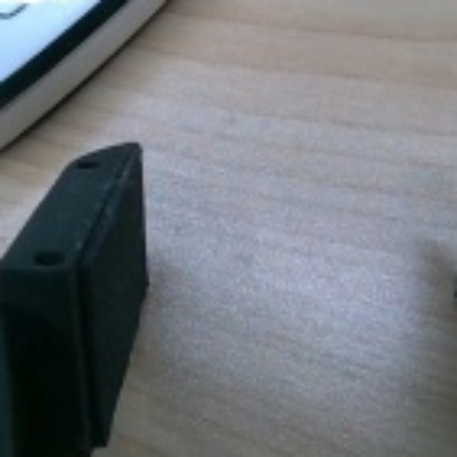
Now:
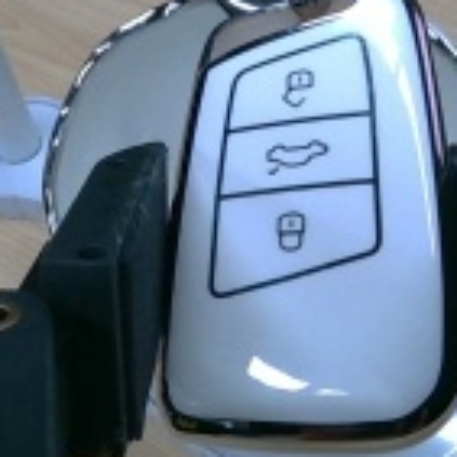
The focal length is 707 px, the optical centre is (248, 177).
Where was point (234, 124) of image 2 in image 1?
moved
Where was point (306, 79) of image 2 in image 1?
moved
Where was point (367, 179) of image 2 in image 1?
moved
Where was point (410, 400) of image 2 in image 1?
moved
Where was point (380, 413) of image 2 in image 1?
moved
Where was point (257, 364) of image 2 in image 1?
moved
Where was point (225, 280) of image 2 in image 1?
moved
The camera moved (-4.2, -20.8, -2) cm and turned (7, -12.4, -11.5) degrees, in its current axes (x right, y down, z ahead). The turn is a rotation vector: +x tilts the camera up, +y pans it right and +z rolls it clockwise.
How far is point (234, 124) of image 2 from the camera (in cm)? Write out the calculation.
Match in image 1: it moved, so can't triangulate
Depth: about 10.8 cm
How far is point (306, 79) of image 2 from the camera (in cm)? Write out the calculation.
Match in image 1: it moved, so can't triangulate
Depth: about 11.0 cm
